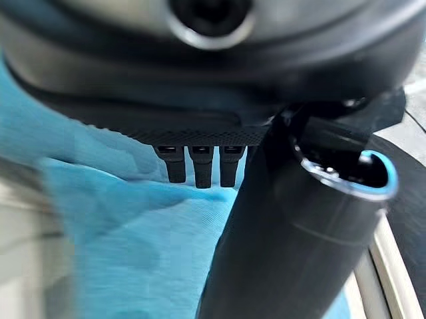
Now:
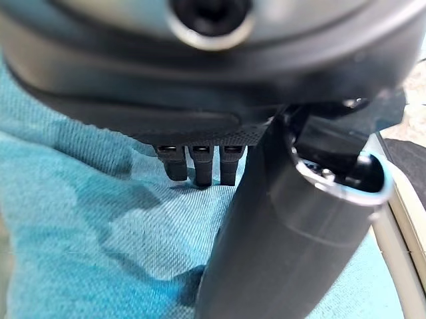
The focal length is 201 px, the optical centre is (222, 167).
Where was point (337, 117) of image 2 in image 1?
on the gripper
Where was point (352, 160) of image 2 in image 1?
on the gripper
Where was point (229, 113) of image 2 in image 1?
on the gripper
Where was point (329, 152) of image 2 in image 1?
on the gripper
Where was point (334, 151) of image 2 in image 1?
on the gripper
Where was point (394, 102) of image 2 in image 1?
on the gripper
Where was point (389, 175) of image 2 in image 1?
on the gripper
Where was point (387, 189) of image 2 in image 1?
on the gripper
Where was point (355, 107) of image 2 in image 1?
on the gripper
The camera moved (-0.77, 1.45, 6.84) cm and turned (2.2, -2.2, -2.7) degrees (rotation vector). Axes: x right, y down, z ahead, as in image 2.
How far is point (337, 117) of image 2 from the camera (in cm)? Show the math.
Match in image 1: it moves with the camera, so can't triangulate
Estimated depth ~ 6.3 cm
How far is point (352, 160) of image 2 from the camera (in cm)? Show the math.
Match in image 1: it moves with the camera, so can't triangulate
Estimated depth ~ 7.0 cm
